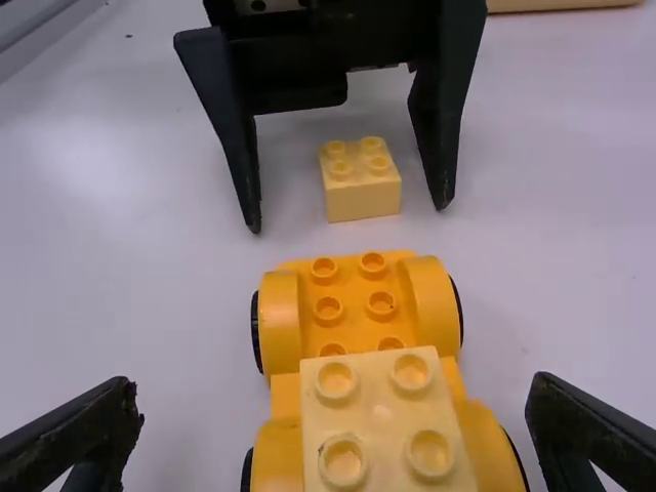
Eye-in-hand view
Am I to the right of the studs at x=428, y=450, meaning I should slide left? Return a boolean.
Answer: false
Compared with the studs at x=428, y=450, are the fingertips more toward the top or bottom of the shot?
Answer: top
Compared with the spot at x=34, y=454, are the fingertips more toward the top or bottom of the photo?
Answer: top
